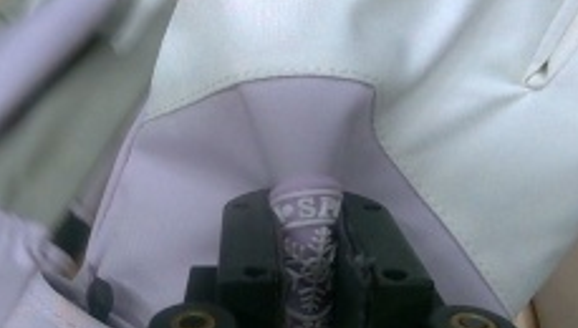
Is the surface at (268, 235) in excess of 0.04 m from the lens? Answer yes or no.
Yes.
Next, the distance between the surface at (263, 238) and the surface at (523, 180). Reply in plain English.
About 0.058 m, straight-line.
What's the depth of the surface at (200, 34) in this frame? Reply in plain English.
Roughly 0.107 m.
